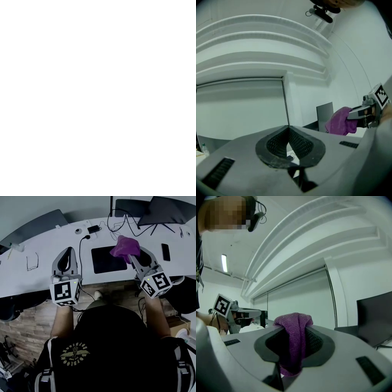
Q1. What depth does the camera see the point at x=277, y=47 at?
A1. Somewhere near 72.3 centimetres.

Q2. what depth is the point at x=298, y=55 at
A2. It's 88.1 centimetres away.

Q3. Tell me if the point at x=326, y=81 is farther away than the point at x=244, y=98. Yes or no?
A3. Yes.

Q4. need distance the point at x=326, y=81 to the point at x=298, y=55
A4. Around 87.5 centimetres.

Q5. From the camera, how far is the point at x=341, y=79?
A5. Approximately 104.4 centimetres.

